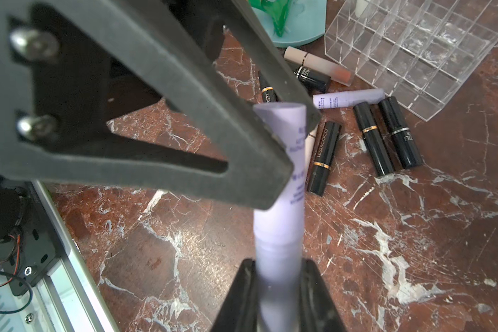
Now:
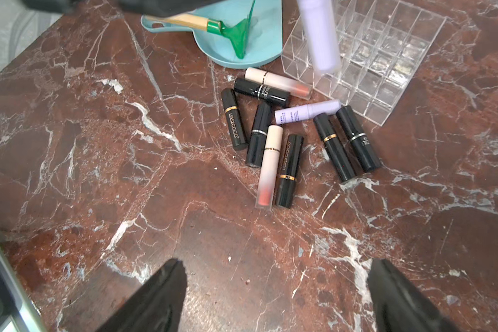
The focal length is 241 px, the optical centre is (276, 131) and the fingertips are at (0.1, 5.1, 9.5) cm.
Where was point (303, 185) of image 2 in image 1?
[337, 175]
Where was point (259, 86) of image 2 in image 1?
[299, 67]
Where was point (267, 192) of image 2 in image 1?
[299, 177]
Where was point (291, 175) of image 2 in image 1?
[326, 163]
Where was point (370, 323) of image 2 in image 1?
[393, 318]
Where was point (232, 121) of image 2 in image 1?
[268, 101]
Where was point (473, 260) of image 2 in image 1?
out of view
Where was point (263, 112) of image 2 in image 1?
[301, 95]
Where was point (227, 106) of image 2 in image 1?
[264, 85]
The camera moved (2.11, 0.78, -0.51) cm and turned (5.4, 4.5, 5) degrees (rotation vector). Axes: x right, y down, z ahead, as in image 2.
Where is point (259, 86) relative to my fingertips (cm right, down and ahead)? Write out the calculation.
Match in image 1: (299, 67)
Lens distortion: small
With the camera's turn undone = (299, 67) rotated by (-5.4, -4.5, -5) degrees = (275, 90)
Shift in x = 275 - 259 = 16 px
Pixels from centre = 275 - 276 = -1 px
Depth = (focal length * move right - pixels from centre * move ahead) / shift = (241 * 2.11 - (-1) * (-0.51)) / 16 = (508.51 - 0.51) / 16 = 508 / 16 = 31.8 cm
Right of the camera: about -2.2 cm
Down from the camera: about -5.5 cm
From the fingertips = (right, down, depth) - fingertips = (-2.2, -5.5, 31.8) - (0.1, 5.1, 9.5) = (-2.3, -10.6, 22.3) cm
Would the fingertips close on that exact spot? no
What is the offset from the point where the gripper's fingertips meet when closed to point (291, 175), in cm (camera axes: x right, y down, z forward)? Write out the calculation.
Match in image 1: (326, 163)
Lens distortion: small
With the camera's turn undone = (326, 163) rotated by (-5.4, -4.5, -5) degrees = (311, 182)
Shift in x = 311 - 291 = 20 px
Pixels from centre = 311 - 276 = 35 px
Depth = (focal length * move right - pixels from centre * move ahead) / shift = (241 * 2.11 - 35 * (-0.51)) / 20 = (508.51 - (-17.85)) / 20 = 526.36 / 20 = 26.3 cm
Right of the camera: about 1.7 cm
Down from the camera: about 4.5 cm
From the fingertips = (right, down, depth) - fingertips = (1.7, 4.5, 26.3) - (0.1, 5.1, 9.5) = (1.6, -0.6, 16.8) cm
Would the fingertips close on that exact spot? no
